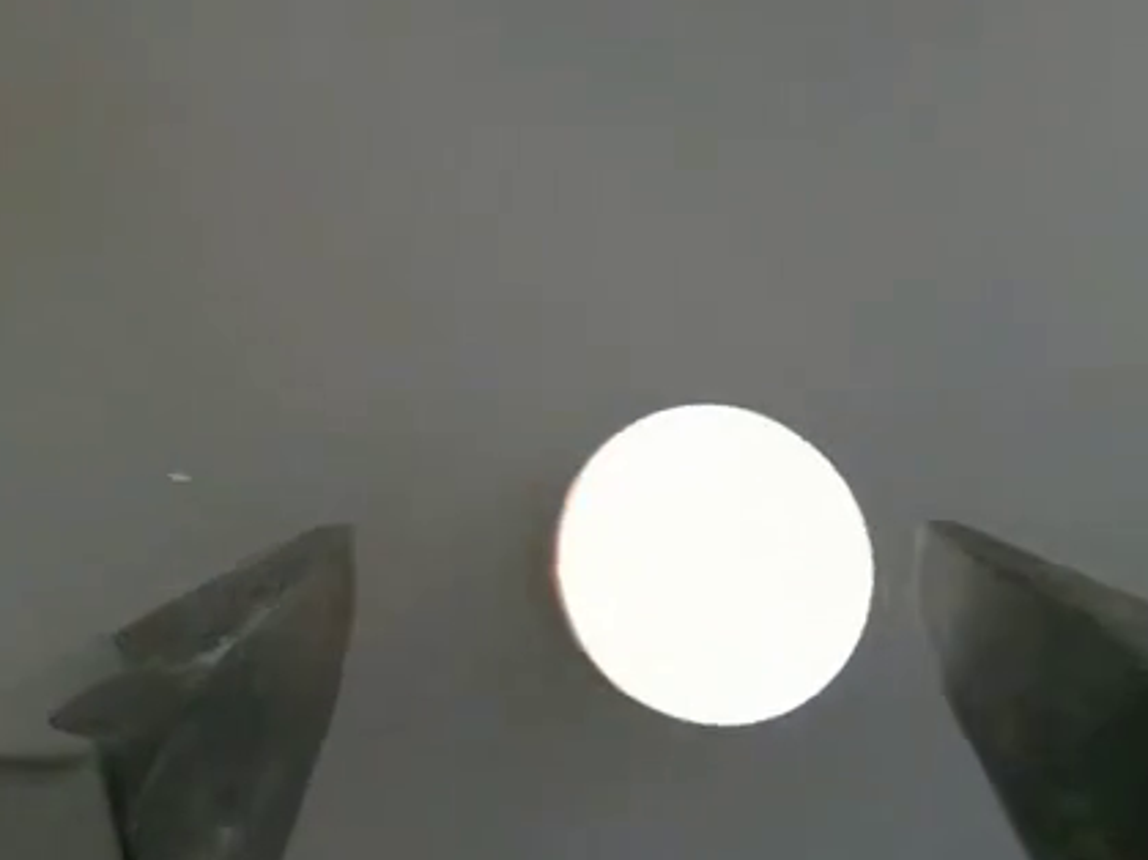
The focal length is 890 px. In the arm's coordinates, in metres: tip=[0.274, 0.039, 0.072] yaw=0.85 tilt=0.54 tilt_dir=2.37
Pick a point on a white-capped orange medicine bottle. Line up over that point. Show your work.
White-capped orange medicine bottle: pixel (710, 565)
Going straight down, the gripper lands at: (611, 554)
Error right in the picture ≈ 0.016 m
Error up in the picture ≈ -0.001 m
Picture right, in the arm's axes = (cos(yaw), sin(yaw)) = (cos(0.85), sin(0.85)) = (0.660, 0.751)
Picture up, in the arm's axes = (-sin(yaw), cos(yaw)) = (-0.751, 0.660)
Move = error right · picture right + error up · picture up = 0.016 · (0.660, 0.751) + (-0.001) · (-0.751, 0.660) = (0.011, 0.011) m
New position = tip + move = (0.274, 0.039) + (0.011, 0.011) = (0.285, 0.050) m
Length of the move = √(0.011² + 0.011²) = 0.016 m
Lined up before the move (within 0.02 m)? 0.016 < 0.02, so yes
